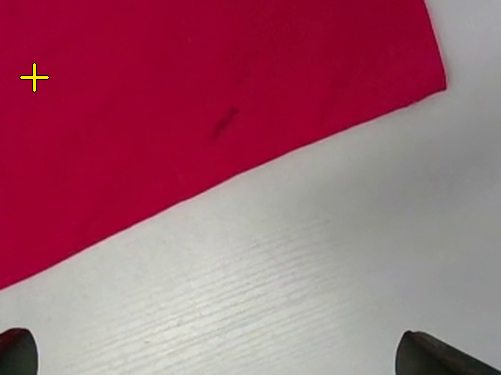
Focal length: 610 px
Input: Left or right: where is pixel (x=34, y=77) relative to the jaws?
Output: Left.
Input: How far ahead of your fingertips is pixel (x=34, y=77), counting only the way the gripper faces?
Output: 20.1 cm.
